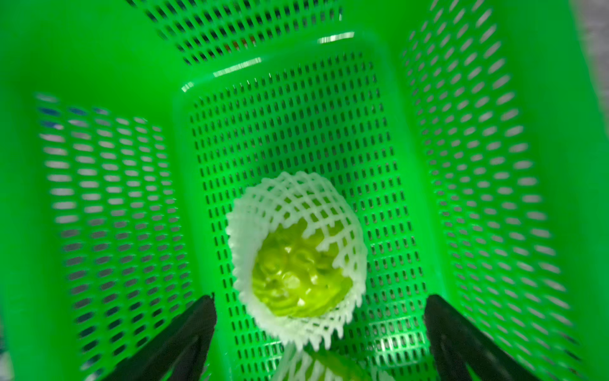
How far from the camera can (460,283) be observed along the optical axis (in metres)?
0.158

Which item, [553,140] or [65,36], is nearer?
[553,140]

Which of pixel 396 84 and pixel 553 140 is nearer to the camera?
pixel 553 140

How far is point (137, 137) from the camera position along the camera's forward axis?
162mm

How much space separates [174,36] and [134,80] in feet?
0.141

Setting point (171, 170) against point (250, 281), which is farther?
point (171, 170)

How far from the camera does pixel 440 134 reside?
0.148 m

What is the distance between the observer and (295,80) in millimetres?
185

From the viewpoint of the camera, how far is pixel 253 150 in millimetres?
187

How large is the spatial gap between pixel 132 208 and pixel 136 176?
2.3 cm

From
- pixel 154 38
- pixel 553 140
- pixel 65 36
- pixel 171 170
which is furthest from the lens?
pixel 171 170

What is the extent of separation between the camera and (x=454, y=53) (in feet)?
0.412

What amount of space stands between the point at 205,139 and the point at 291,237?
13.2 centimetres

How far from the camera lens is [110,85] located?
14.5 centimetres

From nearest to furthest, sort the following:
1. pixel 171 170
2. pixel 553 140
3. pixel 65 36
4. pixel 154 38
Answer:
1. pixel 553 140
2. pixel 65 36
3. pixel 154 38
4. pixel 171 170

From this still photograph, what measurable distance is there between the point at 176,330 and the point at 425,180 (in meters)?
0.173

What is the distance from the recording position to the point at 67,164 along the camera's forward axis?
0.399 ft

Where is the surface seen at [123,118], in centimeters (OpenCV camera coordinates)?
(-14.0, -4.6, 15.6)

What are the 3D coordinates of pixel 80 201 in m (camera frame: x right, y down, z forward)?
(-0.137, 0.008, 0.124)

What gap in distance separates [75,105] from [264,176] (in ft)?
0.402

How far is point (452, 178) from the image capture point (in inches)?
5.73

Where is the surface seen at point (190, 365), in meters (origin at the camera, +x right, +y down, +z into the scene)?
(-0.047, 0.064, 0.081)

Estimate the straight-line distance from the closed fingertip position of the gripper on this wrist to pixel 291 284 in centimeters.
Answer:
2.1

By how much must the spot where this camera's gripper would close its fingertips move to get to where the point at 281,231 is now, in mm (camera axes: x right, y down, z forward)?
(-19, -27, 23)

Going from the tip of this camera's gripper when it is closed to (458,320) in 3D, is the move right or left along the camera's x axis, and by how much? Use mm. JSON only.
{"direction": "right", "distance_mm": 51}

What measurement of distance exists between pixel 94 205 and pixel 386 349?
0.229 metres

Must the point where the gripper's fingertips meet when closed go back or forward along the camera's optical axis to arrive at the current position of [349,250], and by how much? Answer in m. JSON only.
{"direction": "forward", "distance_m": 0.026}
